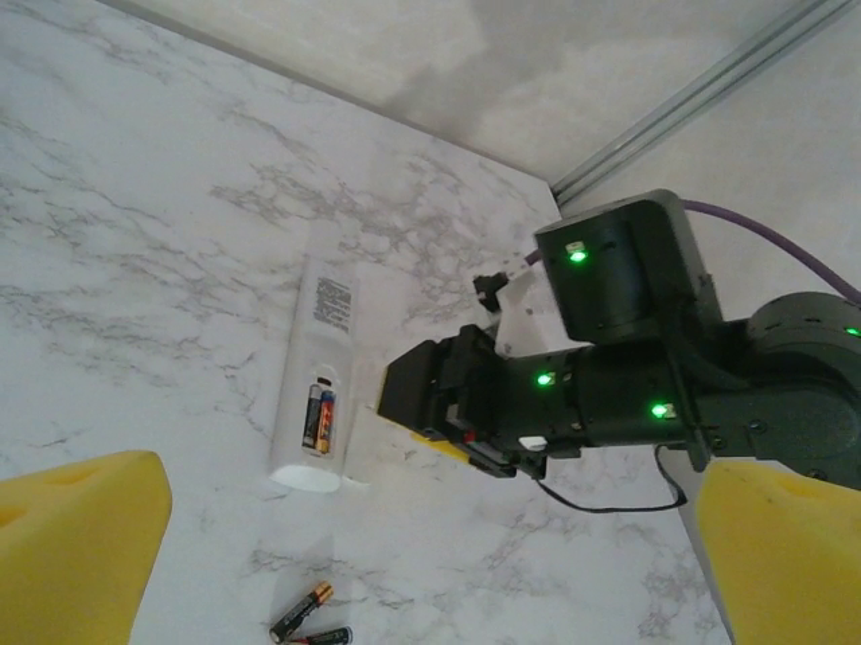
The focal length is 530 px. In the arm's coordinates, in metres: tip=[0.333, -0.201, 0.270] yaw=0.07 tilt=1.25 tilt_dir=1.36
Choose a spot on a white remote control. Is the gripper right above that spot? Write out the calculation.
White remote control: at (320, 352)
Spot straight below the gripper: (96, 612)
Offset right in the image ≈ 0.083 m
Offset up in the image ≈ 0.176 m
Image right, in the arm's axes = (cos(yaw), sin(yaw)) = (cos(0.07), sin(0.07)) = (0.998, 0.070)
Image up, in the arm's axes = (-sin(yaw), cos(yaw)) = (-0.070, 0.998)
Move = offset right · image right + offset up · image up = 0.083 · (0.998, 0.070) + 0.176 · (-0.070, 0.998) = (0.071, 0.181) m
Target = tip + move = (0.333, -0.201) + (0.071, 0.181) = (0.404, -0.020) m
Length of the move = √(0.071² + 0.181²) = 0.194 m
Lined up (within 0.02 m)? 0.194 ≥ 0.02, so no
